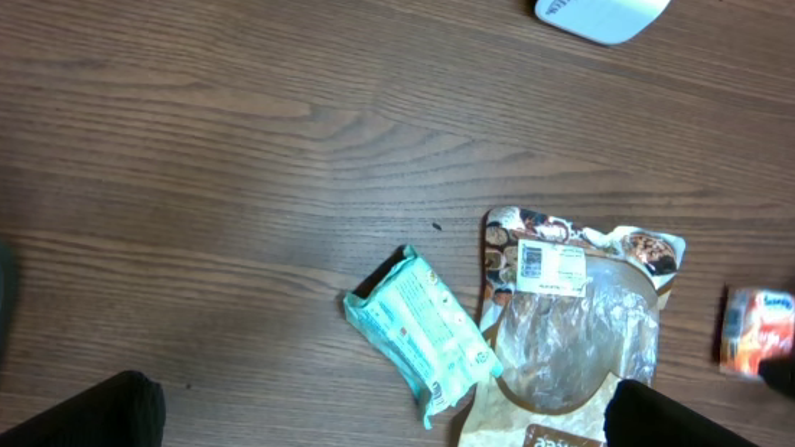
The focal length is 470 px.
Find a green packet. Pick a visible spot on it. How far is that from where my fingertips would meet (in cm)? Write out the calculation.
Where the fingertips would meet: at (377, 401), depth ~ 9.5 cm
Green packet: at (410, 317), depth ~ 33.8 cm
Forward = object depth - fingertip depth = 33.8 - 9.5 = 24.3 cm
Right of the fingertips ~ 2.1 cm
Down from the fingertips ~ 2.6 cm
Distance = sqrt(forward**2 + right**2 + down**2) = sqrt(24.3**2 + 2.1**2 + 2.6**2) = 24.5 cm
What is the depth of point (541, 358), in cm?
35.7
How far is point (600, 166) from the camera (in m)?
0.403
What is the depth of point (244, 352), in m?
0.343
